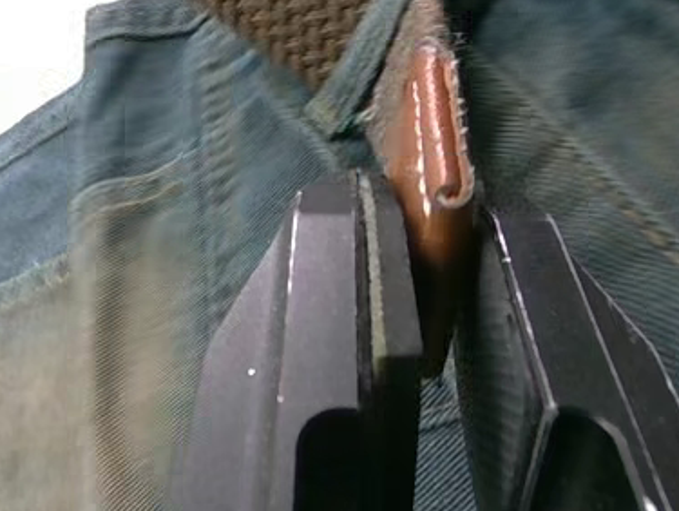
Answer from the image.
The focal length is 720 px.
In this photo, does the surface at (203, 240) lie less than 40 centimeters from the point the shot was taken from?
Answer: Yes
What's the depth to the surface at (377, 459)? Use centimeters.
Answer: Approx. 6.4 centimeters
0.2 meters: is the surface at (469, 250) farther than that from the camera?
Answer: No
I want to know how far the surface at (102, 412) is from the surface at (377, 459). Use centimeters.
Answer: Approx. 15.6 centimeters
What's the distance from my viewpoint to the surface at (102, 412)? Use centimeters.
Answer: Approx. 20.2 centimeters
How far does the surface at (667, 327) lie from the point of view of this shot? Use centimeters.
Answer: Approx. 11.5 centimeters
